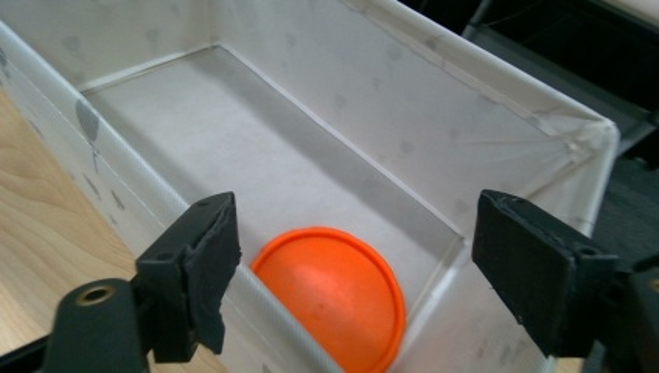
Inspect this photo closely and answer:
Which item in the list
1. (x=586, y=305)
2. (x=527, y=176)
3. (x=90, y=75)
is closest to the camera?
(x=586, y=305)

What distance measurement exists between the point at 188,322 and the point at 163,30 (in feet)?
1.535

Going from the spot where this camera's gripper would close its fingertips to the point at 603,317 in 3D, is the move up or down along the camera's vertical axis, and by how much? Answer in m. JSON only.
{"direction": "down", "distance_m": 0.017}

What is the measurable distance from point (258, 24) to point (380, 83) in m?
0.192

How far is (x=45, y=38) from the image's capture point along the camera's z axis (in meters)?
0.342

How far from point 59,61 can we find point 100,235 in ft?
0.674

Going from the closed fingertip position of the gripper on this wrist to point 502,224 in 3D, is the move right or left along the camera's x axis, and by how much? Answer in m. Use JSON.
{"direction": "right", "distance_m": 0.036}

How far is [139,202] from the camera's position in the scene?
155mm

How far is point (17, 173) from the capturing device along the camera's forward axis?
0.329 m

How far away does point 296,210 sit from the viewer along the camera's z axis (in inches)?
14.67

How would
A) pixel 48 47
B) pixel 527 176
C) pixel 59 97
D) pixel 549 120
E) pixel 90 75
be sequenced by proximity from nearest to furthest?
1. pixel 59 97
2. pixel 549 120
3. pixel 527 176
4. pixel 48 47
5. pixel 90 75

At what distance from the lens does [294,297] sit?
12.22 inches

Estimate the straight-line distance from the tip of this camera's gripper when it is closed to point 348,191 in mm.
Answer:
290

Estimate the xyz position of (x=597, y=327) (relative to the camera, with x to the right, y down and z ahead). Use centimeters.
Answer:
(5.4, 2.8, 6.7)

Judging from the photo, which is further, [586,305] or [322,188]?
[322,188]

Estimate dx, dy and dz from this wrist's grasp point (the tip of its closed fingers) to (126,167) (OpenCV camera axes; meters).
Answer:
(-0.098, -0.017, 0.035)

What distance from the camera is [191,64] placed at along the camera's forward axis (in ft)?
1.538

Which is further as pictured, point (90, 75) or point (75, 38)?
point (90, 75)

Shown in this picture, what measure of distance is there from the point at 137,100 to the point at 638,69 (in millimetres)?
1716

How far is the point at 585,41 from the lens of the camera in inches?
54.19

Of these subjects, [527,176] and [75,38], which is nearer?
[527,176]

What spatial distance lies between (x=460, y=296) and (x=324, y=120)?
27.0cm

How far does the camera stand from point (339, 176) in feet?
1.352

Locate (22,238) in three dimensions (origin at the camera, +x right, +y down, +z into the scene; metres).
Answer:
(-0.269, 0.045, 0.295)

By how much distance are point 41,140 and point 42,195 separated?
0.233 feet

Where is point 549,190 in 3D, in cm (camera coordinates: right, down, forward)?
(18.9, 0.2, 28.6)

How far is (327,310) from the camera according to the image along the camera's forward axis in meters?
0.310
